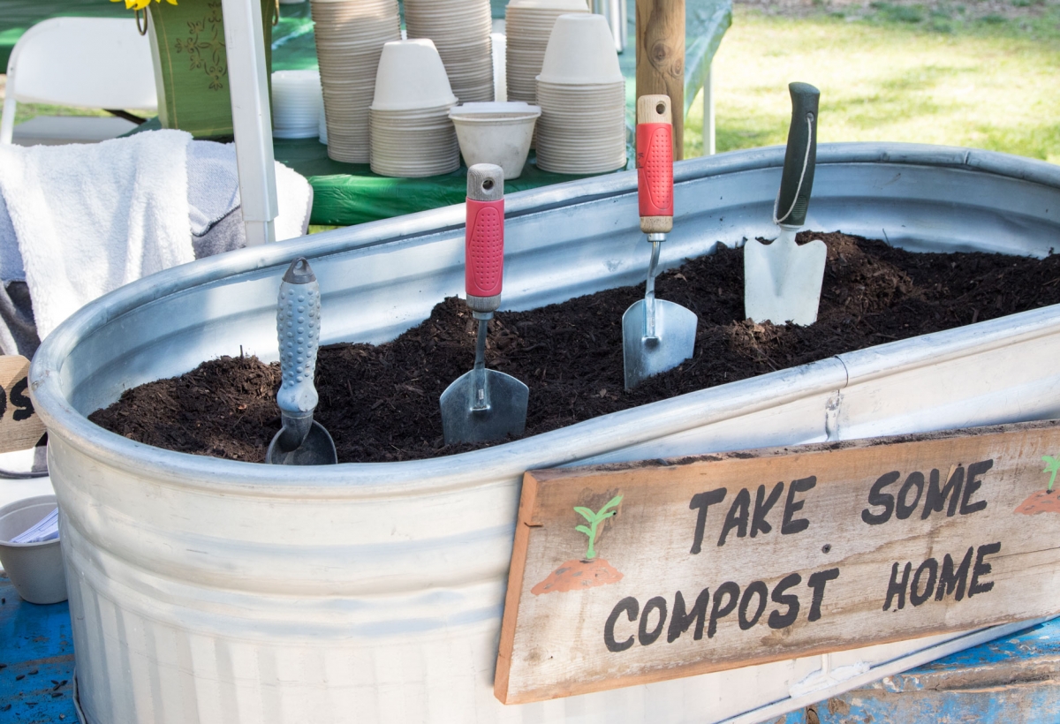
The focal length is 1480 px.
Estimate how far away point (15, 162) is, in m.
1.72
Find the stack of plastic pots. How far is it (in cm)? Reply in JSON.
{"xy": [582, 99], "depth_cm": 178.3}
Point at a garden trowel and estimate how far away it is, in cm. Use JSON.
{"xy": [654, 316], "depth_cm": 137.0}
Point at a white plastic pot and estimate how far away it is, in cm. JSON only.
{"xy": [496, 133], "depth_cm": 173.3}
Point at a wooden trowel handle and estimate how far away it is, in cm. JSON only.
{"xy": [484, 237], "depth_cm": 116.8}
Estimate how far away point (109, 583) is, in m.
1.09
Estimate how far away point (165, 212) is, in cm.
171.0
